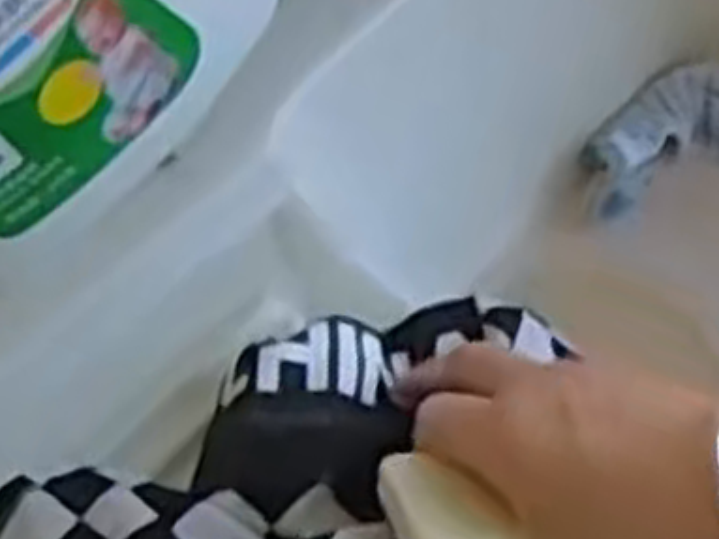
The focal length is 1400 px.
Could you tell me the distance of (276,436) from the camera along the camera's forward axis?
17.63 inches

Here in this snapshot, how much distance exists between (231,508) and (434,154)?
0.277 m

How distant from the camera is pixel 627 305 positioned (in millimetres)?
669

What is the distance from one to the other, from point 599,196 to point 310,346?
24.9 cm

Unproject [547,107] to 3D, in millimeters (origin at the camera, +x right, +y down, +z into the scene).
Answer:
(92, -79, 680)

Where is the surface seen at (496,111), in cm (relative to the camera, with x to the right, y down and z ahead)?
(6.6, -7.6, 67.4)

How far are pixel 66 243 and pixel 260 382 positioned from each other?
9.6 centimetres

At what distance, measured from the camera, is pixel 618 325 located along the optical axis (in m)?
0.670

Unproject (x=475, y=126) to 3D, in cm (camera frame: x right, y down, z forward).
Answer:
(5.6, -6.9, 67.4)

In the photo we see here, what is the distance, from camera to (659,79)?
68.5 cm

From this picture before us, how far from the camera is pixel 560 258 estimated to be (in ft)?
2.223

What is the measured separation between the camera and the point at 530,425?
0.377m

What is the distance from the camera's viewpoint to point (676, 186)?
2.195 feet

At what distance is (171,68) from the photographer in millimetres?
466

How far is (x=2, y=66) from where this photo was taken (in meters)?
0.416
